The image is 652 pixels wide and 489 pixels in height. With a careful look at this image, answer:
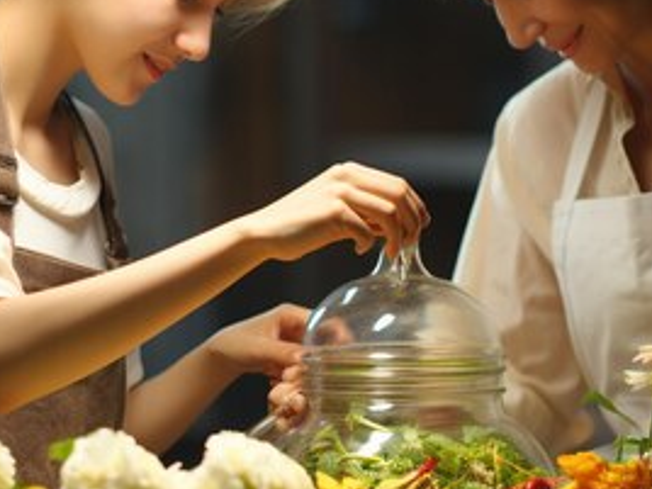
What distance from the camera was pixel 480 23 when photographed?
5621 millimetres

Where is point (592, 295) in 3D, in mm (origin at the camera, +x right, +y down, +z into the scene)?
(340, 65, 2934)

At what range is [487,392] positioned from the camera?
221 centimetres

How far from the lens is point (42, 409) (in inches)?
97.7

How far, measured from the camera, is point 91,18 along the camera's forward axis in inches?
95.5

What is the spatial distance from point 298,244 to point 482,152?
11.3ft

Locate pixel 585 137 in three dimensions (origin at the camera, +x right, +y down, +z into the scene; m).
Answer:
(0.34, -0.14, 2.99)

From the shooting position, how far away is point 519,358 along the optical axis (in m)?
3.05

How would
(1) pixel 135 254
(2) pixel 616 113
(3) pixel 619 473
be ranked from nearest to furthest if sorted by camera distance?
(3) pixel 619 473 → (2) pixel 616 113 → (1) pixel 135 254

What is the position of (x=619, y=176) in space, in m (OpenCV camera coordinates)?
(0.38, -0.09, 2.96)

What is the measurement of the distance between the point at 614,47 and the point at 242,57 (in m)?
2.60

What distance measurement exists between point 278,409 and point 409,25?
3.44 m

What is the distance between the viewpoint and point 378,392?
2156 mm

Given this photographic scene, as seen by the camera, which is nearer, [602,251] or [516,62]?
[602,251]

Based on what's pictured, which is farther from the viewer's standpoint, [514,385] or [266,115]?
[266,115]

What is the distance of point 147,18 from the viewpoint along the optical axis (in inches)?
94.2

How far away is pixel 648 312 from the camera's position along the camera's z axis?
9.51 feet

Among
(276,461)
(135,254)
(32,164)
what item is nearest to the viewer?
(276,461)

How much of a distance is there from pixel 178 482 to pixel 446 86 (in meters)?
4.11

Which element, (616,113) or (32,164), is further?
(616,113)

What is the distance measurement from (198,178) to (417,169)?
0.57 metres

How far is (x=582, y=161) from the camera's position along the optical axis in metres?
2.97

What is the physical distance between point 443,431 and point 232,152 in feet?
10.8
